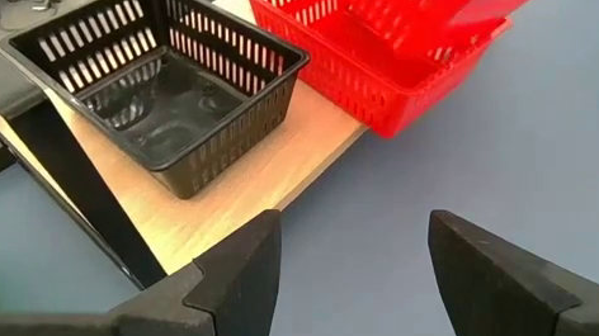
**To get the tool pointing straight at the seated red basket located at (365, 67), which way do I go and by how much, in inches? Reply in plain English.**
Getting the TCP in line with the seated red basket located at (365, 67) takes 0.8 in right and 0.9 in up.

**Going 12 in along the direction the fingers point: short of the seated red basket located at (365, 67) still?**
No

